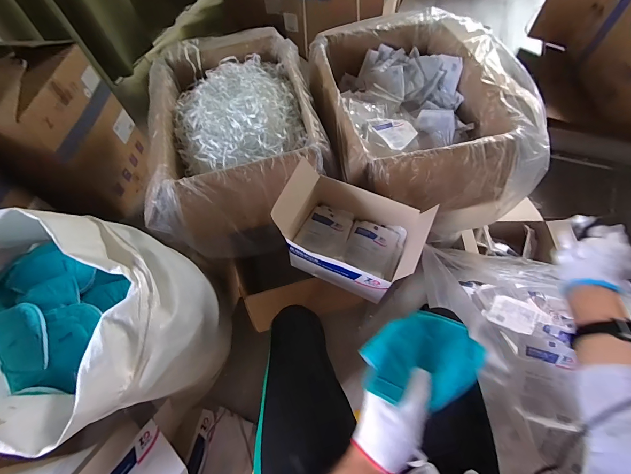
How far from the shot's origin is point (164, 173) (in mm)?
806

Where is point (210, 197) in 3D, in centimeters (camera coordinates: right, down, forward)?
(-27.5, -10.5, 79.8)

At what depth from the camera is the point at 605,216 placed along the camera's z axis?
1455 millimetres

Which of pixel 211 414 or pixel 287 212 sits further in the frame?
pixel 211 414

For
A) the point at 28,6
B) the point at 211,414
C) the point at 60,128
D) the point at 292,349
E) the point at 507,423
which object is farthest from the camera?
the point at 28,6

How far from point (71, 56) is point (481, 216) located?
152.9cm

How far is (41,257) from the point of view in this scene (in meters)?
0.598

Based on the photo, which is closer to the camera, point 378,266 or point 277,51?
point 378,266

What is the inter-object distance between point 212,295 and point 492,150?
84.1cm

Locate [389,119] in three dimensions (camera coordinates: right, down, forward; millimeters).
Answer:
(244, -389, 1007)

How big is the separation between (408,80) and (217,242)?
0.850 metres

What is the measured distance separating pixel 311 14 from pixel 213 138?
4.098 ft

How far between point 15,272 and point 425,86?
1.234 m

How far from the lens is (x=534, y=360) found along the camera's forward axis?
0.717 m

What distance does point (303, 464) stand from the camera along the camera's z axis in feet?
1.697

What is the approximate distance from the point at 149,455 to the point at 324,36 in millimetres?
1346

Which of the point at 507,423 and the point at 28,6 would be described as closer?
the point at 507,423

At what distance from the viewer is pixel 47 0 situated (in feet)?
4.518

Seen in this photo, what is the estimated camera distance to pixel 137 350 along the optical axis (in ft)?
1.624

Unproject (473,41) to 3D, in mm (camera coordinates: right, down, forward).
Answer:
(512, -634, 985)

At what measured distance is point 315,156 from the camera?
0.814 metres

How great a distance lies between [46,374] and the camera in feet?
1.746

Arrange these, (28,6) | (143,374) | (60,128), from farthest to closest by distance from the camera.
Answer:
(28,6), (60,128), (143,374)
